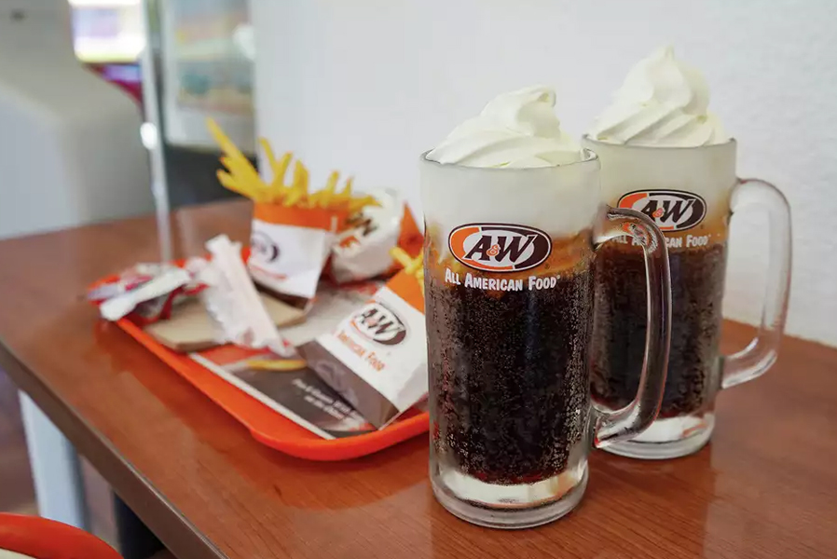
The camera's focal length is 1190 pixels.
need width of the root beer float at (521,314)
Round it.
~5 inches.

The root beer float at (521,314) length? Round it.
~8 inches.

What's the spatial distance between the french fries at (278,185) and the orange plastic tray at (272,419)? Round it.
~8 inches.

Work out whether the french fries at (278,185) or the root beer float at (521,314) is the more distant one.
The french fries.

